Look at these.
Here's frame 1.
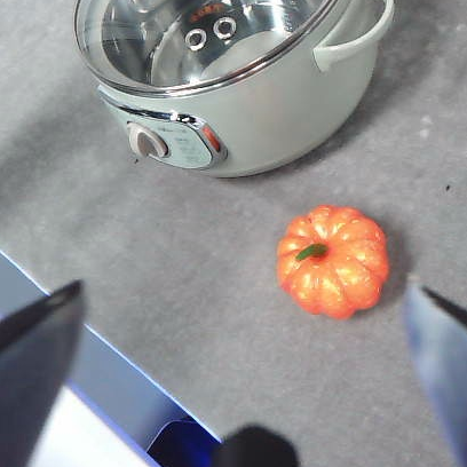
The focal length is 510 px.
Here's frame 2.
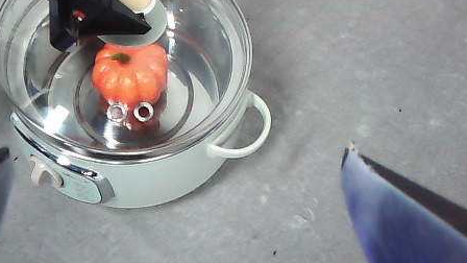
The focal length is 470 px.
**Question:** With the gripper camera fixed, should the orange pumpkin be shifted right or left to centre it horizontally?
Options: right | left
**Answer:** right

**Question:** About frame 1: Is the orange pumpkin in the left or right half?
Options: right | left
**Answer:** right

